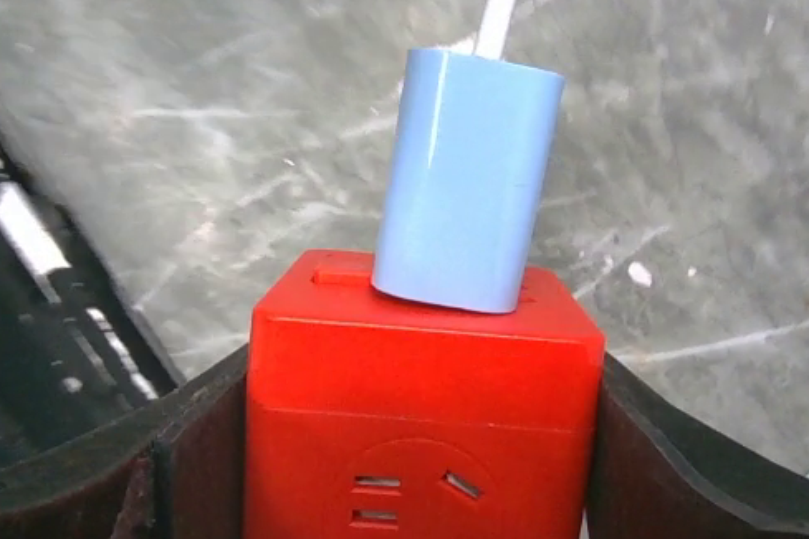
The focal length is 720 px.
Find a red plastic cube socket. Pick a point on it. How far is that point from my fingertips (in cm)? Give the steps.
Where the fingertips would meet: at (423, 361), depth: about 14.9 cm
Red plastic cube socket: at (421, 430), depth: about 11.7 cm
Ahead = object depth - fingertip depth = 11.7 - 14.9 = -3.2 cm
Right of the fingertips: about 0.1 cm
Down from the fingertips: about 0.7 cm
Straight-line distance = sqrt(ahead^2 + right^2 + down^2) = sqrt((-3.2)^2 + 0.1^2 + 0.7^2) = 3.3 cm
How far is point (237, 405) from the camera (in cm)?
12.0
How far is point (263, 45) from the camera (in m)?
0.211
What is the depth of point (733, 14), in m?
0.209
